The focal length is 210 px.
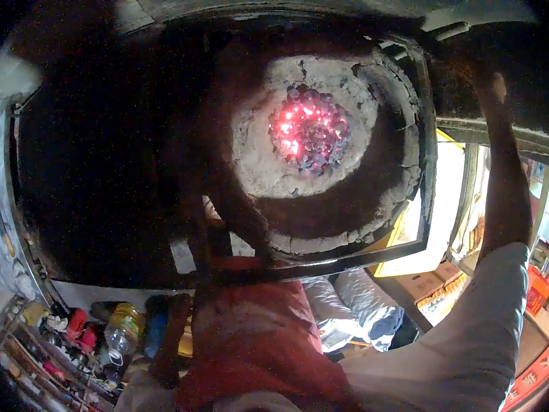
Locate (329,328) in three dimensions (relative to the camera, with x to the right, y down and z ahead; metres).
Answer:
(0.287, 0.641, 0.944)

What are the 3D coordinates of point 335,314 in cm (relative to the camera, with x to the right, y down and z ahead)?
(33.7, 60.0, 102.7)

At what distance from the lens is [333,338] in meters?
1.032

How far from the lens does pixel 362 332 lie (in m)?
0.975

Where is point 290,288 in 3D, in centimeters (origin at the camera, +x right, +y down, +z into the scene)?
(4.8, 25.5, 62.1)

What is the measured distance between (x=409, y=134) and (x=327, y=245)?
1.205 ft

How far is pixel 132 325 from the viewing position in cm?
111.3

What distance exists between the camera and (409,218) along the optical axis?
0.935 m

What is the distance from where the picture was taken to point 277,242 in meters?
0.465

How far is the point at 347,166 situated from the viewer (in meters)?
0.581

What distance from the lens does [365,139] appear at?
56.4cm

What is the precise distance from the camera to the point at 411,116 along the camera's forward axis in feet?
1.380

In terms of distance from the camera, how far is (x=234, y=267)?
61.3 centimetres
